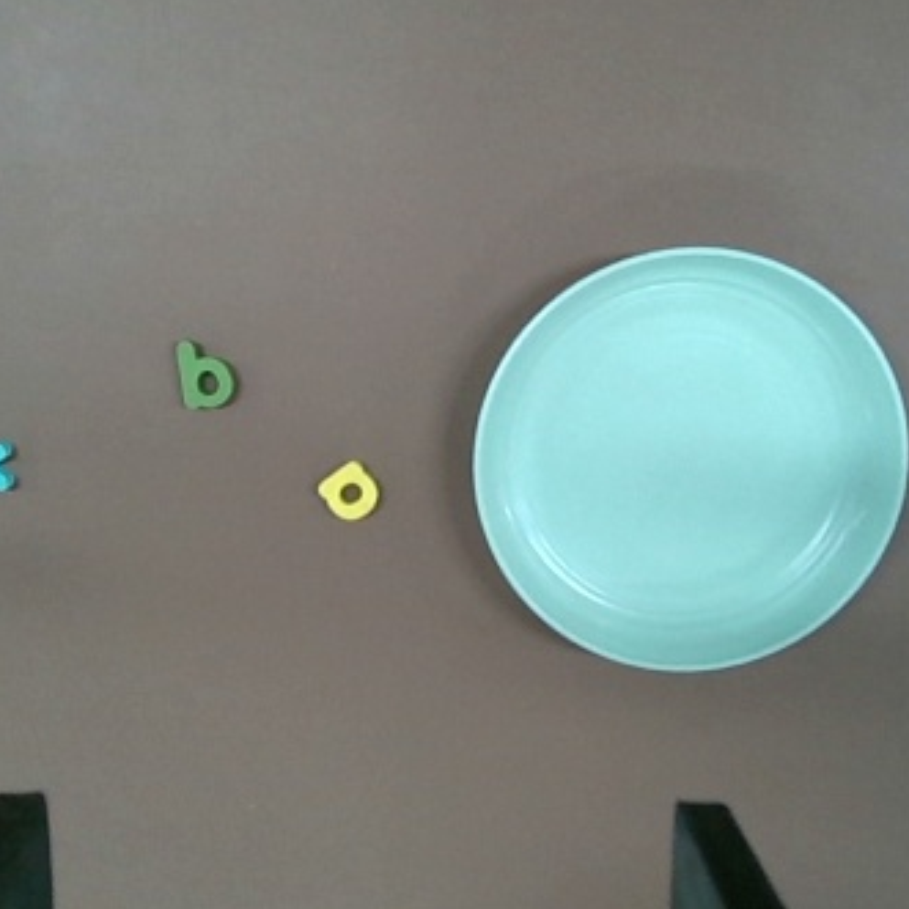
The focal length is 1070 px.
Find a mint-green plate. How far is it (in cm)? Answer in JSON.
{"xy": [693, 468], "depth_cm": 50.6}
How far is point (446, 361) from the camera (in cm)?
50.7
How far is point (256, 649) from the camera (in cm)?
53.8
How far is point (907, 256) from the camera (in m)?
0.490
